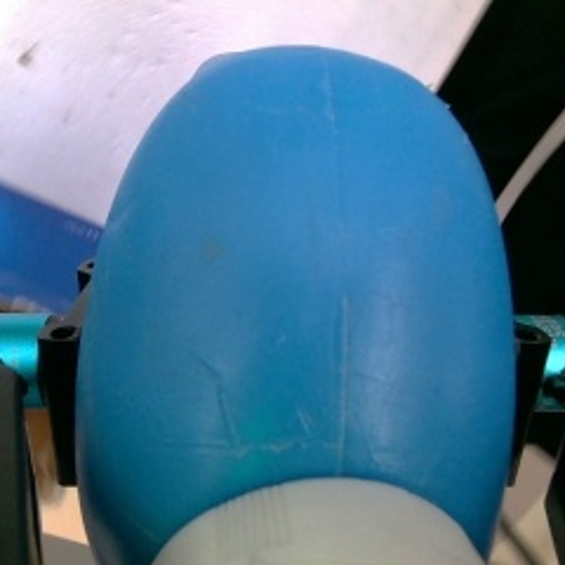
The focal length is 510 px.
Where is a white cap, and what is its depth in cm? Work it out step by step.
Location: (316, 521)
Opposite edges: (191, 521), (453, 521)
Apparent size = 453 - 191 = 262 px
Physical size ≈ 2.8 cm
Depth = focal length * physical size / apparent size = 510 * 2.8 / 262 = 5.5 cm
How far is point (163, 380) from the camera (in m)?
0.063
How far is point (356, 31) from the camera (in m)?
0.339
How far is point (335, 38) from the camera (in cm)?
33.9
